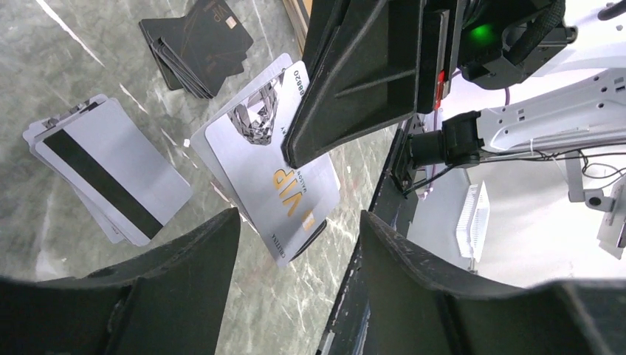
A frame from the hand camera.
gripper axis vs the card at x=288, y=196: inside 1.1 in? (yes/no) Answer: yes
